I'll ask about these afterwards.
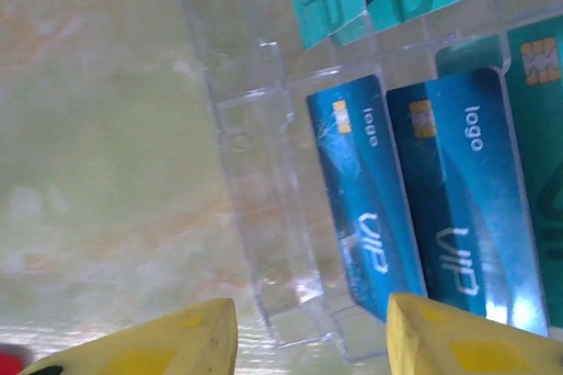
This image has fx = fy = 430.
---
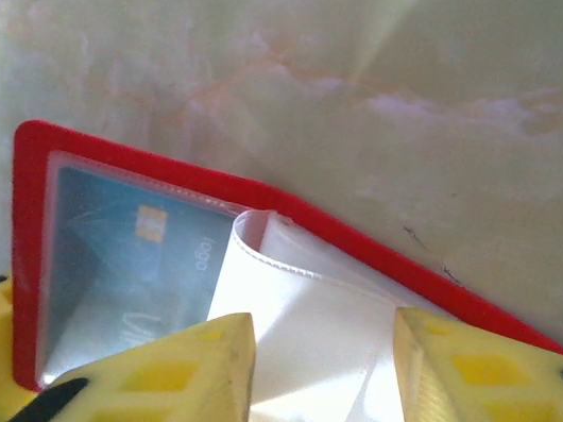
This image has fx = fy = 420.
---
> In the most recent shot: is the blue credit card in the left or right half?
Left.
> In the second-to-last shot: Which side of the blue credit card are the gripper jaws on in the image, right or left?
Left.
